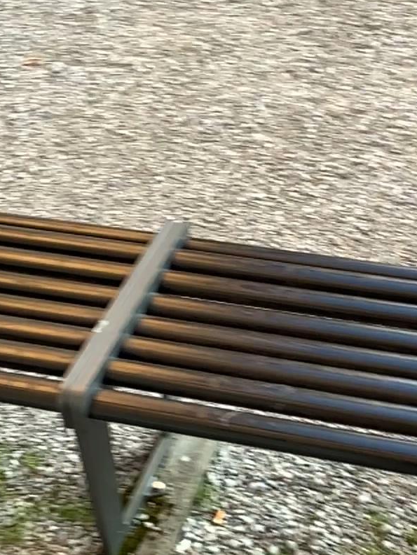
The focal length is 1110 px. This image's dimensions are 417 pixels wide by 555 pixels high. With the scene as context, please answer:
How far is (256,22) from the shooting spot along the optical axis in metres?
4.28

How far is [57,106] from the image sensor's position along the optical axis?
3696mm

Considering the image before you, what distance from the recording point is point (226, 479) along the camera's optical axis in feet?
7.12

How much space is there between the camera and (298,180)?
3215mm

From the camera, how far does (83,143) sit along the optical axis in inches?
137

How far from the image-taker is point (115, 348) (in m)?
1.75

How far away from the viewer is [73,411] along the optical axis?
1677mm

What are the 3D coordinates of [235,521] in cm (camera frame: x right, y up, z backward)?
(5, -46, -209)

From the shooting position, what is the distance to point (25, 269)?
197cm

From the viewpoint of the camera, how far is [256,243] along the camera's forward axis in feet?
9.61
